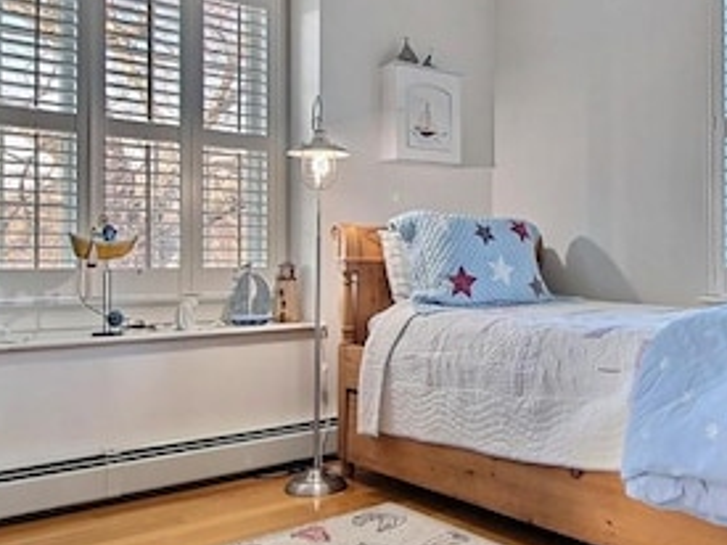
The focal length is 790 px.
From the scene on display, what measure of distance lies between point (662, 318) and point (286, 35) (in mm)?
2229

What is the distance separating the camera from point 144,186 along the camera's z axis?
3310 millimetres

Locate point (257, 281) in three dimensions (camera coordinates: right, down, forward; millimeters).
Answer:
(-404, 38, 3393)

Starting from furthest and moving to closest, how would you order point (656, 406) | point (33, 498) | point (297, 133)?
point (297, 133), point (33, 498), point (656, 406)

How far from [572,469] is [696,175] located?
58.7 inches

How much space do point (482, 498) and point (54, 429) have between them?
1.44 m

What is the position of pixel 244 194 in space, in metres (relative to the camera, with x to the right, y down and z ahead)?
(-0.48, -0.34, 3.55)

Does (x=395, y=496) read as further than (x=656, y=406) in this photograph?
Yes

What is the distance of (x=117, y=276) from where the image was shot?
326 cm

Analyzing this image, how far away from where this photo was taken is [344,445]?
317 cm

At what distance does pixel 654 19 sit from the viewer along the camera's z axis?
10.4 feet

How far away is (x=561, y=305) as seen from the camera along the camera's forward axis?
2.99m

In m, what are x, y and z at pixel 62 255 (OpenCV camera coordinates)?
(-1.06, -0.06, 3.16)

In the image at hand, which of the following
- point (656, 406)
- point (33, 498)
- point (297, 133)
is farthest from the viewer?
point (297, 133)

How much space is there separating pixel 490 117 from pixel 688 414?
99.4 inches

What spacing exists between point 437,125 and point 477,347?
154 cm

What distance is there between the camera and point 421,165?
3743 millimetres

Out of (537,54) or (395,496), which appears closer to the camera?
(395,496)

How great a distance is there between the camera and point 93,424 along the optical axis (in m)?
2.91

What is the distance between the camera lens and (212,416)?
10.4 feet

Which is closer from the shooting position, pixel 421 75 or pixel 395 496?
pixel 395 496

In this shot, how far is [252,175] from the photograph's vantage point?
3570mm

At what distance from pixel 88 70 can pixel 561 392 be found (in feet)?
7.12
